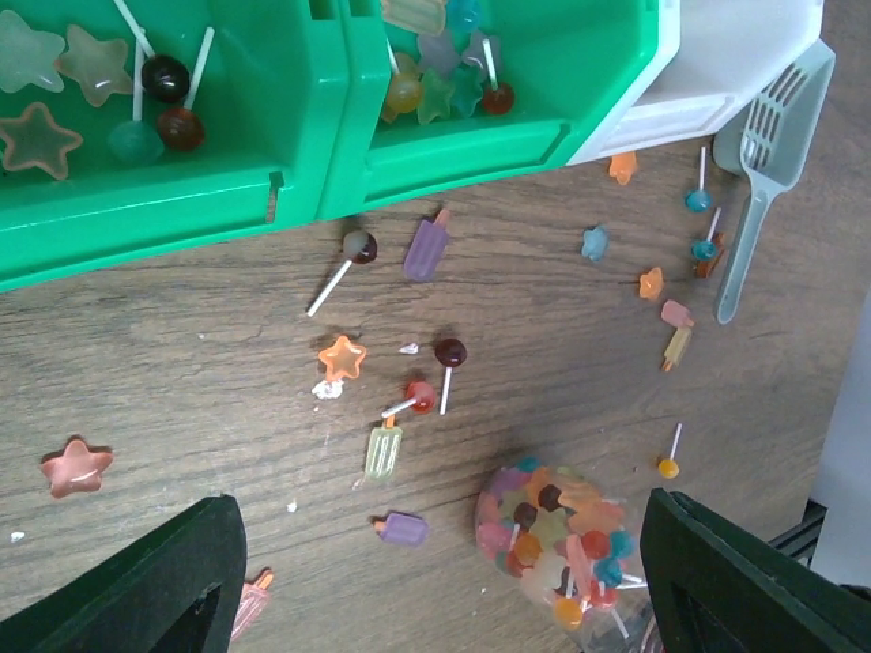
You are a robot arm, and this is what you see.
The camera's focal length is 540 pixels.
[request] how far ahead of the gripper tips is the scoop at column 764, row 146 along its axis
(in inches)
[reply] About 13.2 in
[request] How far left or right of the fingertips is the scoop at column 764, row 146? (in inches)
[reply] 9.3 in right
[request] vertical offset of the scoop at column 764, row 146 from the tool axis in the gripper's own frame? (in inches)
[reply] 1.3 in up
